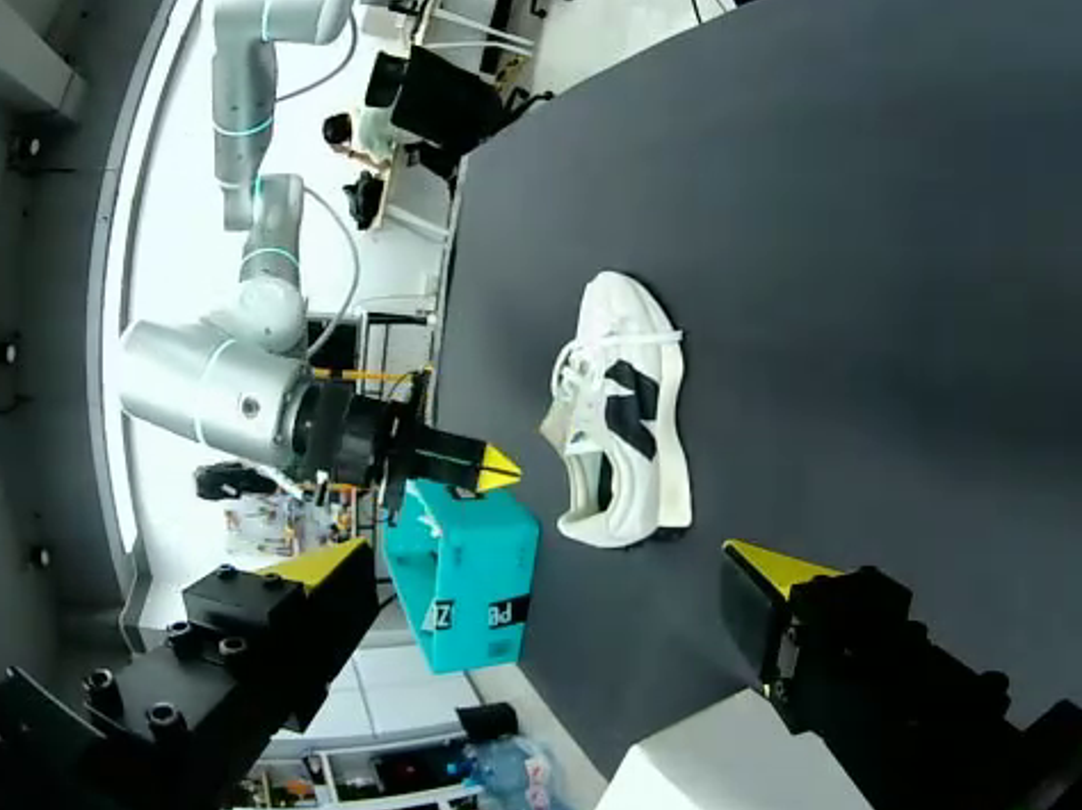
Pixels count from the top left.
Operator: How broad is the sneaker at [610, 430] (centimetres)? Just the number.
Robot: 12.7
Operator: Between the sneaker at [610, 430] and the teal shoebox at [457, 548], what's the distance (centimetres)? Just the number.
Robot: 33.5
